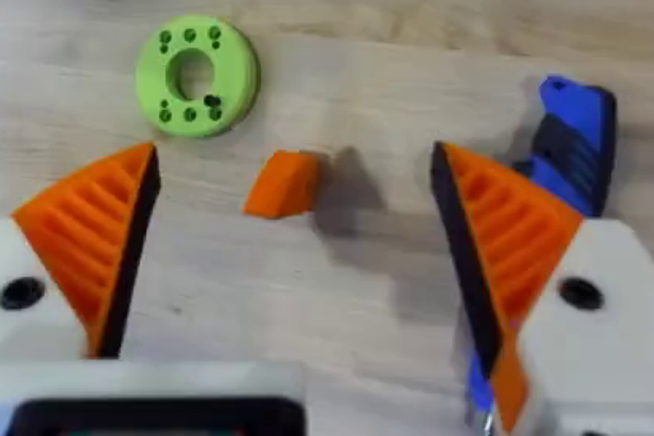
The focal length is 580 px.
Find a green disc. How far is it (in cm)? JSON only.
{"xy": [193, 35], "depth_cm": 42.5}
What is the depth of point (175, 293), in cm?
42.6
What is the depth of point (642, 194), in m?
0.358
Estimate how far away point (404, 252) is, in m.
0.390
